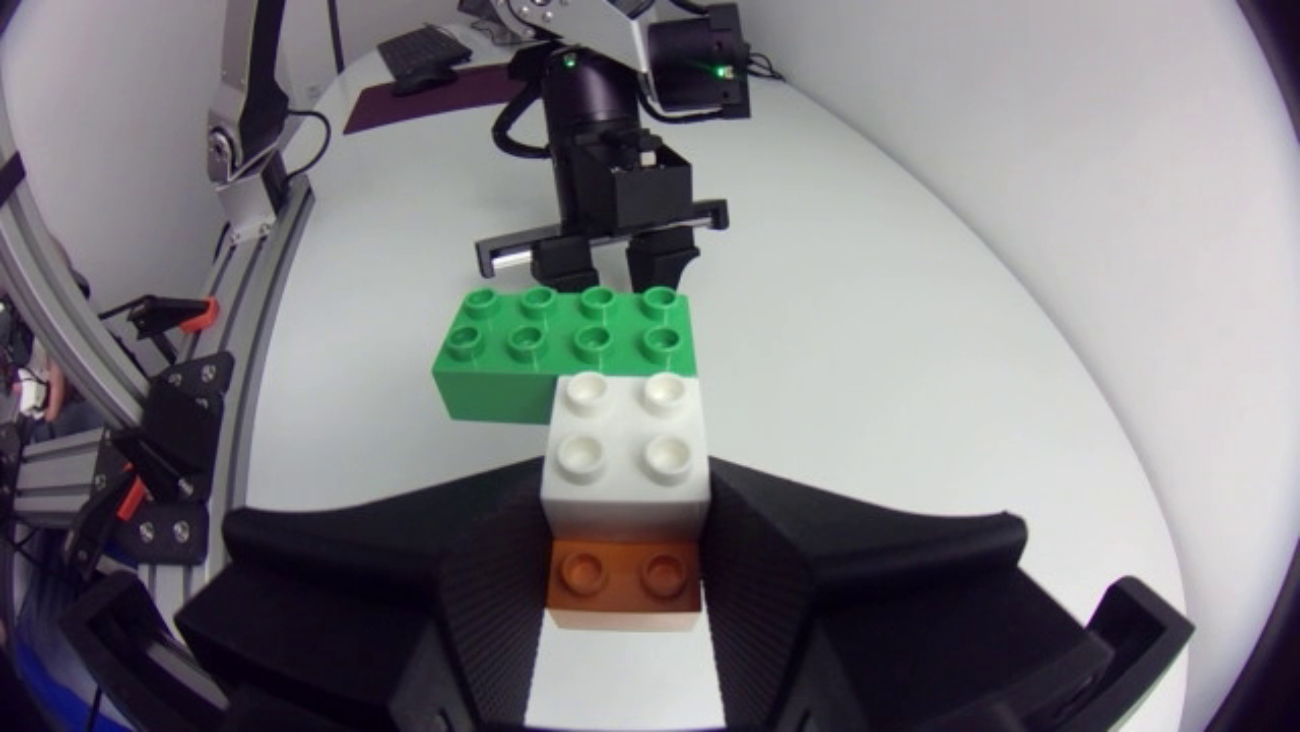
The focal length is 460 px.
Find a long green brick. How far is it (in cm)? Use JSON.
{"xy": [569, 348], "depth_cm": 11.2}
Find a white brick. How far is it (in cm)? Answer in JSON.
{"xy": [624, 452], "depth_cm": 9.0}
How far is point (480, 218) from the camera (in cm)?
42.5
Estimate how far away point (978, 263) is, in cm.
48.5
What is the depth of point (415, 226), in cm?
41.2
